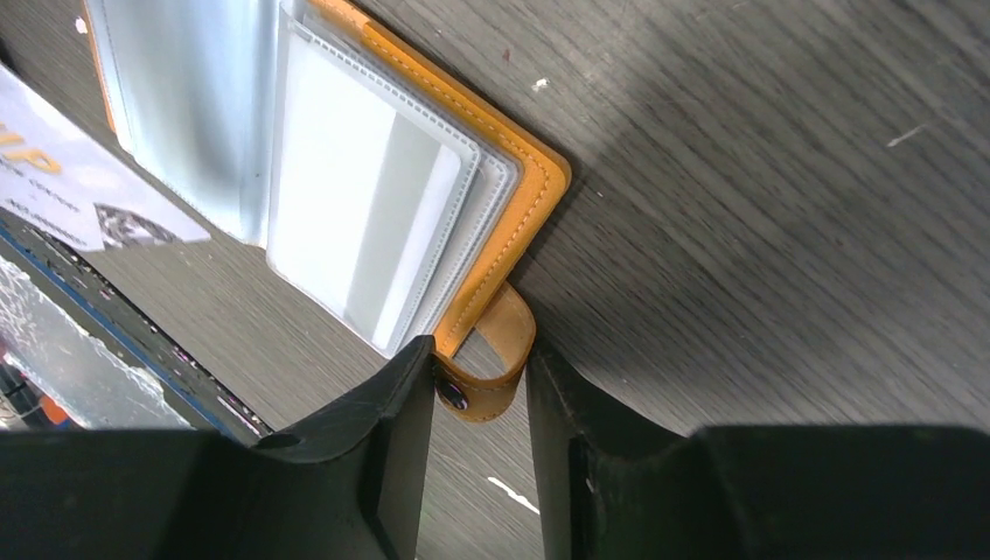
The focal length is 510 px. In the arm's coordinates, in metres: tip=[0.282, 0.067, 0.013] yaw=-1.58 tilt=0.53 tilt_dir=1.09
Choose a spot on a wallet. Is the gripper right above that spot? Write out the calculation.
Wallet: pixel (339, 154)
Spot straight below the gripper: (478, 347)
Error right in the picture ≈ -0.038 m
Error up in the picture ≈ 0.055 m
Picture right, in the arm's axes = (cos(yaw), sin(yaw)) = (cos(-1.58), sin(-1.58)) = (-0.009, -1.000)
Picture up, in the arm's axes = (-sin(yaw), cos(yaw)) = (1.000, -0.009)
Move = error right × picture right + error up × picture up = -0.038 × (-0.009, -1.000) + 0.055 × (1.000, -0.009) = (0.055, 0.038) m
Target = tip + move = (0.282, 0.067) + (0.055, 0.038) = (0.337, 0.105) m
Distance to move = √(0.055² + 0.038²) = 0.067 m
Lined up (within 0.02 m)? 0.067 ≥ 0.02, so no
